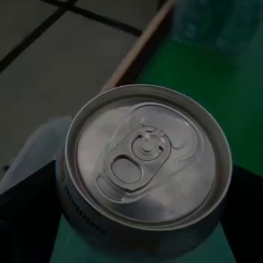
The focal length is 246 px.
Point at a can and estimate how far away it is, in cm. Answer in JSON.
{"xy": [145, 166], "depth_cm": 7.7}
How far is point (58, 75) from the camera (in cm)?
154.9
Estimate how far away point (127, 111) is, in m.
0.09
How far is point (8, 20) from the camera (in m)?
1.83
